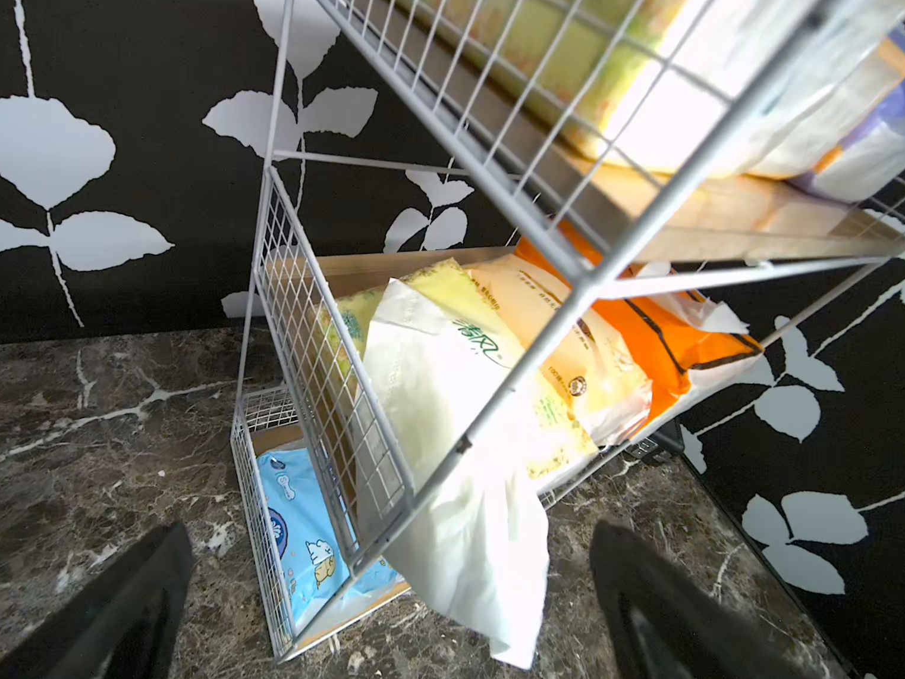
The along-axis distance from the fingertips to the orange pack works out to 0.15 m.
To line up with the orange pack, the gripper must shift right.
